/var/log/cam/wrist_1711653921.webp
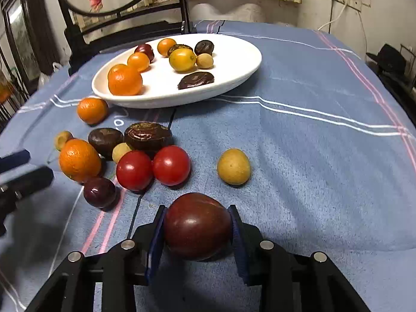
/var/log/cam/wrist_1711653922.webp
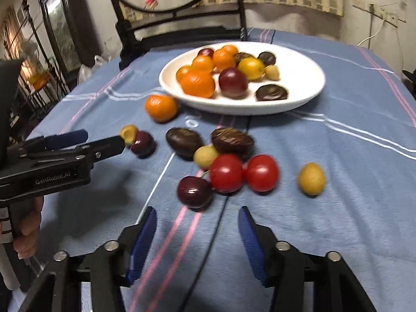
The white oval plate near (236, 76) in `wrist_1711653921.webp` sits 170mm from the camera.
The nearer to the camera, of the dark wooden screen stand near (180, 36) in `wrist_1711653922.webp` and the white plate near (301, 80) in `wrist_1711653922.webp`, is the white plate.
